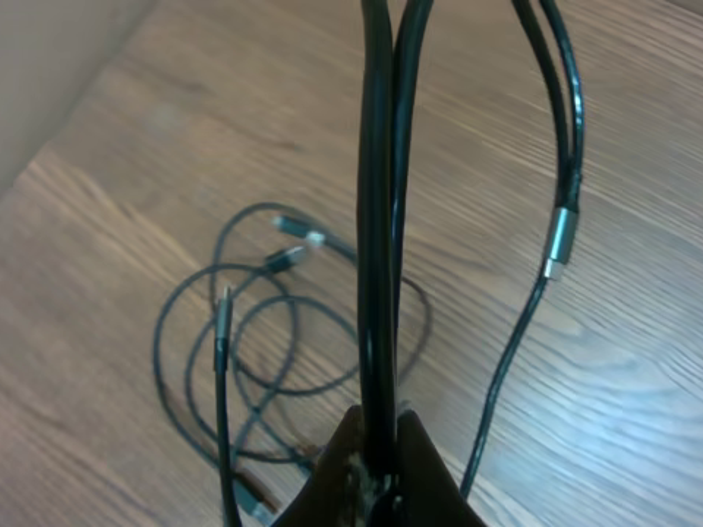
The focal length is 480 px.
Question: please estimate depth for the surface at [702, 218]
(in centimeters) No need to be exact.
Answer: 32 centimeters from the camera.

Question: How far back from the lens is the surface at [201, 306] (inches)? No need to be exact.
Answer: Its depth is about 15 inches.

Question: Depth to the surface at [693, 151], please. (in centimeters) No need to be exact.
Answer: 33 centimeters.

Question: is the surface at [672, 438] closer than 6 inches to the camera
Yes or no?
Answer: no

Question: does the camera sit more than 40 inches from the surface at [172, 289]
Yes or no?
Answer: no

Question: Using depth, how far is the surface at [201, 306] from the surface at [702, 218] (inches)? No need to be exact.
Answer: They're about 15 inches apart.

